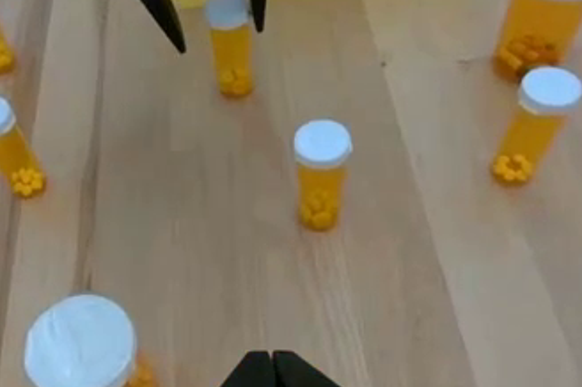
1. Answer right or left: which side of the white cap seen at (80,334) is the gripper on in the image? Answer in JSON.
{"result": "right"}
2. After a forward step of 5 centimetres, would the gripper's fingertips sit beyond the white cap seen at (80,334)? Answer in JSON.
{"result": false}
